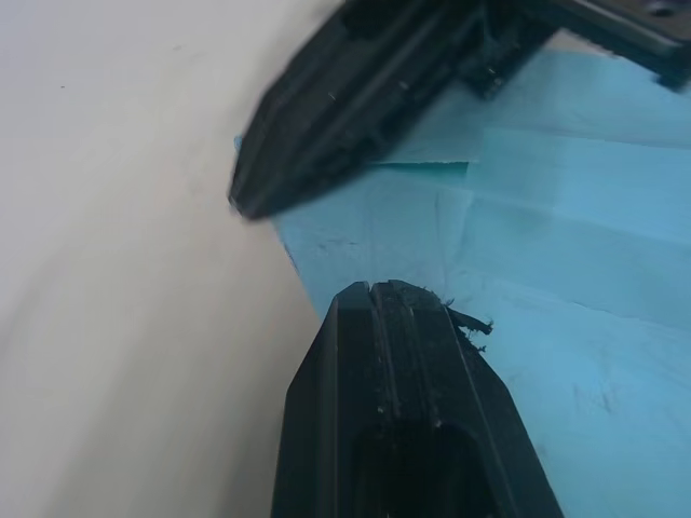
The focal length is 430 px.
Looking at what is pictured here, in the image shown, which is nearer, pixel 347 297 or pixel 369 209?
pixel 347 297

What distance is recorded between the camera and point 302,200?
10.6cm

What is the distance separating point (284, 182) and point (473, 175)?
4.9cm

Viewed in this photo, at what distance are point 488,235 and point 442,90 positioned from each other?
3.6 centimetres

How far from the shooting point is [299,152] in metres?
0.10

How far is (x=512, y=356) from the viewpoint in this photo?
0.295 feet

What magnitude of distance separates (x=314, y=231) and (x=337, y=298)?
3.3 cm

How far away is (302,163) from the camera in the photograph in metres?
0.10

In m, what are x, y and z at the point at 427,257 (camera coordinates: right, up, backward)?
(0.019, 0.000, -0.102)

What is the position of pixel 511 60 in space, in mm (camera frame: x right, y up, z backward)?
(39, 47, -100)

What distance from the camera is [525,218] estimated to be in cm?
10.7

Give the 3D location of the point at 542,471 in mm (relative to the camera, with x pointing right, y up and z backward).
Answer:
(25, -27, -54)

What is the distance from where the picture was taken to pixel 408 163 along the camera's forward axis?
0.366 feet

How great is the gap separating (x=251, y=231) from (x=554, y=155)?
0.08 metres

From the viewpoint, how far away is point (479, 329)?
0.09 m

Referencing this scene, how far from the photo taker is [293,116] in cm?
9.9

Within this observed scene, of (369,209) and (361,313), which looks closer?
(361,313)

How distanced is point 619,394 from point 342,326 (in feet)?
0.19

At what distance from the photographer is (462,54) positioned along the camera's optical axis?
96 mm
